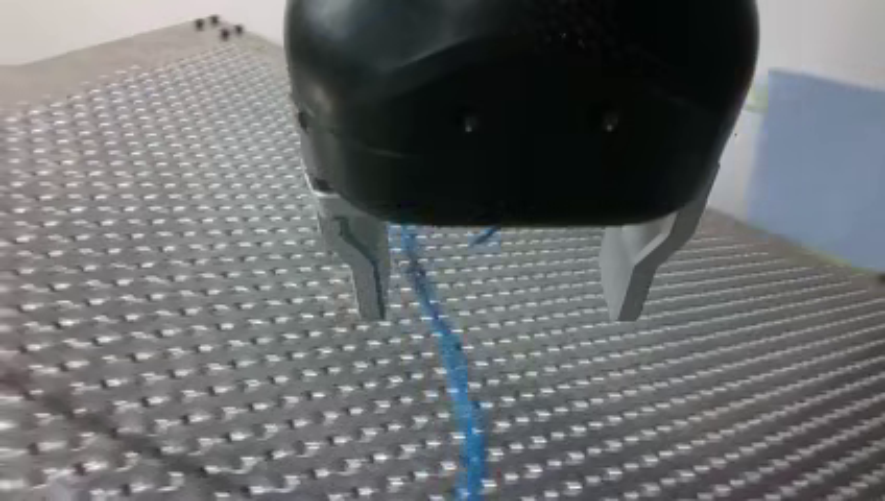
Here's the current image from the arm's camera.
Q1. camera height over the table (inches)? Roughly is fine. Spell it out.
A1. nine inches

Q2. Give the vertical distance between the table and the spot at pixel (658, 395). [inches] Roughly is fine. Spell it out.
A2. zero inches

